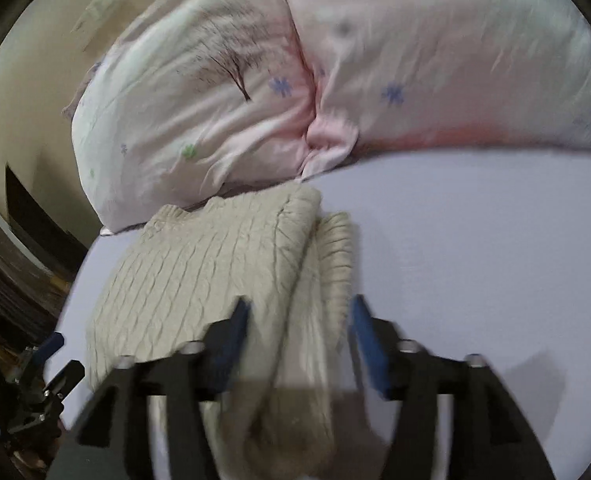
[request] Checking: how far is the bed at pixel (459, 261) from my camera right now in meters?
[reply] 0.145
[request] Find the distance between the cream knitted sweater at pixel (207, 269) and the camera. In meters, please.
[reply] 0.164
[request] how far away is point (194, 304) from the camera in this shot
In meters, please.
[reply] 0.145
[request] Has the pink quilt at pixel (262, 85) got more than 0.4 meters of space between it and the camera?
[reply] nope
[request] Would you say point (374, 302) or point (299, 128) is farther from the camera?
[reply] point (299, 128)
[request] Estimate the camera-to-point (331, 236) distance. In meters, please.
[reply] 0.168
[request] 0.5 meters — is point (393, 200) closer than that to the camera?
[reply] yep
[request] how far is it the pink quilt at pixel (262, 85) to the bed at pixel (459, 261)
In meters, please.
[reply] 0.264
